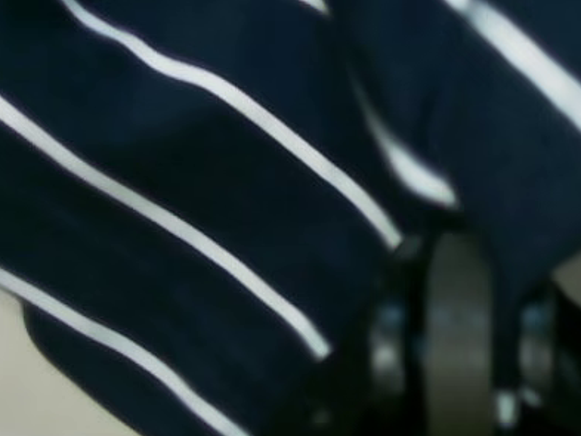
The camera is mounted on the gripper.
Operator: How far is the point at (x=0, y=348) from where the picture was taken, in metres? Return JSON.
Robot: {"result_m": 0.212}
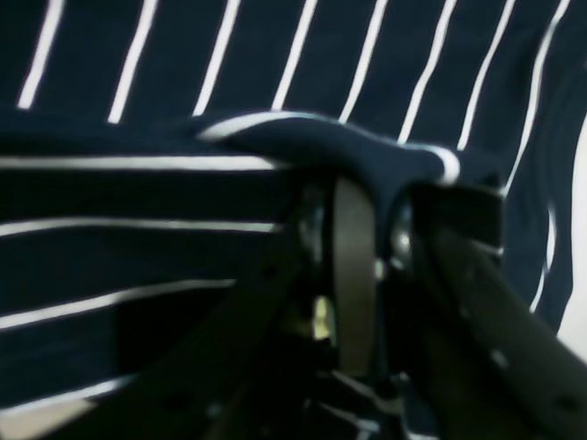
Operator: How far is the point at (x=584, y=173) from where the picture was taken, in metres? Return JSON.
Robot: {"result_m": 0.215}
